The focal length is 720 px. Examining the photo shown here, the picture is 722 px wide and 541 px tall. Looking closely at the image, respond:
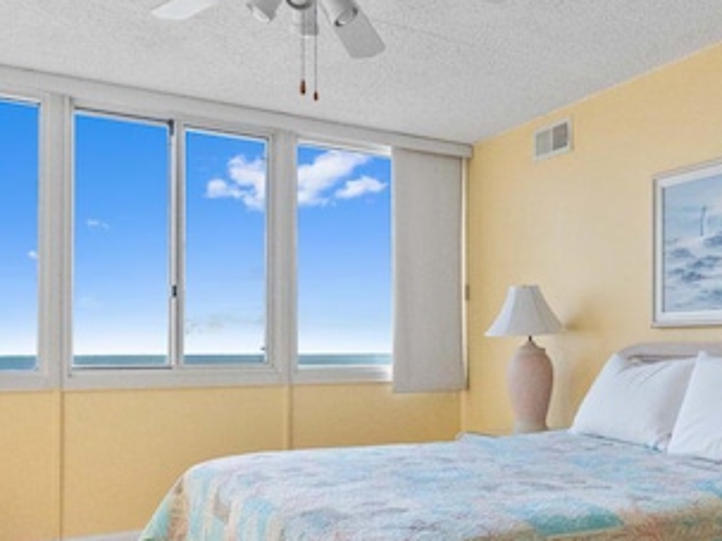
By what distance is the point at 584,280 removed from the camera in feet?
13.1

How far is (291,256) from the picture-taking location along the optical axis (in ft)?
15.3

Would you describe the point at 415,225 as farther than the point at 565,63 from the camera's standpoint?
Yes

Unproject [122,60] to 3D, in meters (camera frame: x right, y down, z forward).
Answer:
(-1.12, -0.99, 3.89)

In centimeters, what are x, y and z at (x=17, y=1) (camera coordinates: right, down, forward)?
(-134, -105, 331)

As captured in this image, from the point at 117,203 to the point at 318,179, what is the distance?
3.94ft

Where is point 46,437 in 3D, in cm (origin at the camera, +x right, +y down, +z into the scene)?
(-163, 90, 401)

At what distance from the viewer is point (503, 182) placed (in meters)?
4.78

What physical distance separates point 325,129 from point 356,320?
1.22 m

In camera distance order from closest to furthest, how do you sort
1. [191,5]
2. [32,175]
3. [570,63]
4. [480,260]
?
[191,5] < [570,63] < [32,175] < [480,260]

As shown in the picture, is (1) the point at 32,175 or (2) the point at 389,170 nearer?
(1) the point at 32,175

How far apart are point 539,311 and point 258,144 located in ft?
6.69

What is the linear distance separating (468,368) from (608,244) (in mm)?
1561

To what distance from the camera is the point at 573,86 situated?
3.89 metres

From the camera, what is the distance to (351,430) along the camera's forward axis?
467 centimetres

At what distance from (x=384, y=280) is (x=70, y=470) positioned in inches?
86.3

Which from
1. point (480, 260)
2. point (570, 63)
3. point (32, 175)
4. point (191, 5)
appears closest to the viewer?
point (191, 5)

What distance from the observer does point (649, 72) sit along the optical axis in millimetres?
3614

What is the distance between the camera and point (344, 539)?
5.36ft

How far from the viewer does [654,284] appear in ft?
11.4

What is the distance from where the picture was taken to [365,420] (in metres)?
4.72

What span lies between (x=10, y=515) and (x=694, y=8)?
13.2ft

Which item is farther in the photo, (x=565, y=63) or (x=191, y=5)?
(x=565, y=63)
